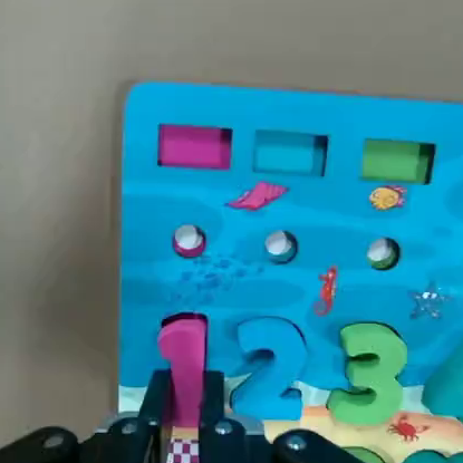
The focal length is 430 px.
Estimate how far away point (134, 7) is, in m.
0.139
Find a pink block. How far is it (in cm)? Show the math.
Position in the image: (182, 337)
Opposite edges: (181, 318), (181, 426)
Apparent span = 426 - 318 = 108 px
Actual span ≈ 3.8 cm
Depth = focal length × actual span / apparent span = 430 × 3.8 / 108 = 15.1 cm
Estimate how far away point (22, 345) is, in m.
0.164
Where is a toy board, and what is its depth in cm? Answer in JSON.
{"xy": [353, 253], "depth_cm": 15.2}
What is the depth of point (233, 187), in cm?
14.7
